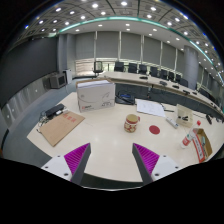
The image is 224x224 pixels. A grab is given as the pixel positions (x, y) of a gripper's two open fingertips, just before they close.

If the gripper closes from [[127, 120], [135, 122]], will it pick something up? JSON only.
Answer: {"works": false, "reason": "too_narrow"}

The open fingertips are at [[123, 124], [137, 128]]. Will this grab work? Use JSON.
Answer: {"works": false, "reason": "slips"}

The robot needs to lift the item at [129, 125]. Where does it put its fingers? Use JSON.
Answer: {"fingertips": [[124, 120], [138, 123]]}

